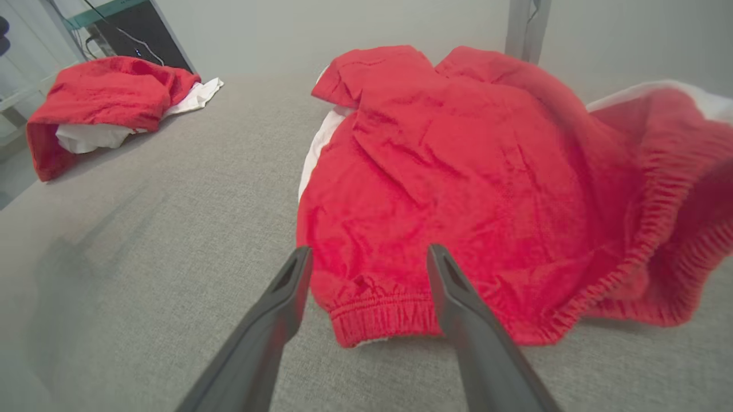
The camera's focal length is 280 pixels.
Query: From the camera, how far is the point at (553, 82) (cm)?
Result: Roughly 18.5 centimeters.
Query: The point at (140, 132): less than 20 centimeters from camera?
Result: no
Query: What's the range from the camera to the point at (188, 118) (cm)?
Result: The camera is 39.4 centimeters from the point at (188, 118).
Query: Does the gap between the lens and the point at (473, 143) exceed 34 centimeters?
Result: no
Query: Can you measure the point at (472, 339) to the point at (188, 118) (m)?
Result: Around 0.453 meters.
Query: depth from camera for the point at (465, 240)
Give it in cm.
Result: 16.0 centimeters from the camera.
